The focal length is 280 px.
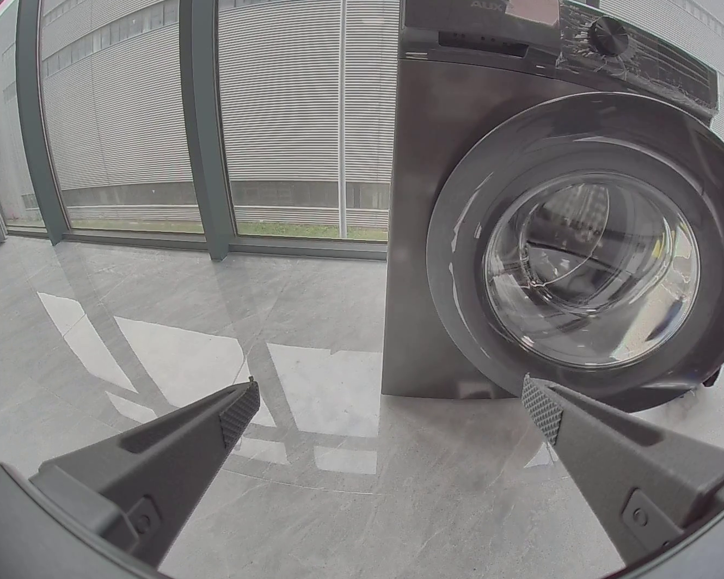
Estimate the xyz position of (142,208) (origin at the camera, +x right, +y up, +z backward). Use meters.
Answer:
(-1.204, 0.392, -1.292)

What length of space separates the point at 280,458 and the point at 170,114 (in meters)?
1.379

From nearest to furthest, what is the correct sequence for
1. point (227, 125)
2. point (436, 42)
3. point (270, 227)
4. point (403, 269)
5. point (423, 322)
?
point (436, 42)
point (403, 269)
point (423, 322)
point (227, 125)
point (270, 227)

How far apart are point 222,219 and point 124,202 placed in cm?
71.0

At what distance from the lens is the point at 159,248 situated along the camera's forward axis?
135.3 centimetres

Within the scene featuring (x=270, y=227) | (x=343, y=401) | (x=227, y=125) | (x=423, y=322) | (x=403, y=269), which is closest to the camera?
(x=403, y=269)

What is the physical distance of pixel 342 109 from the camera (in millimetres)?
955

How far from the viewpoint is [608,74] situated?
22.9 centimetres

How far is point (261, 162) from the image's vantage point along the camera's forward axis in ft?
3.682

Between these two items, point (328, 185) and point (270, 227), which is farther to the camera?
point (270, 227)

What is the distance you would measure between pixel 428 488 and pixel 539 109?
700 mm

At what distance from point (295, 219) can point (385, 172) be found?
0.469 m

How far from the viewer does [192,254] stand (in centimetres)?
131.0

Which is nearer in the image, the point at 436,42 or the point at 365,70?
the point at 436,42

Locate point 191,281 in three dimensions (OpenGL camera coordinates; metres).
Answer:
(-0.728, 0.017, -1.128)

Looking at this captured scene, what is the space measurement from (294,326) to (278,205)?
0.606 meters

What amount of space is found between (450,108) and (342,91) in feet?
2.671

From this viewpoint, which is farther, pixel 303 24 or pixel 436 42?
pixel 303 24

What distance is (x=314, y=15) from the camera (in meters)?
0.745

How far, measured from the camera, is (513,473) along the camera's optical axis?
528 mm

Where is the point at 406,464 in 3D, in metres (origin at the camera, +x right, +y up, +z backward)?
(0.090, -0.384, -0.574)

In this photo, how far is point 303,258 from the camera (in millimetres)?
1291

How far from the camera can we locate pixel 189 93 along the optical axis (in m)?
0.832
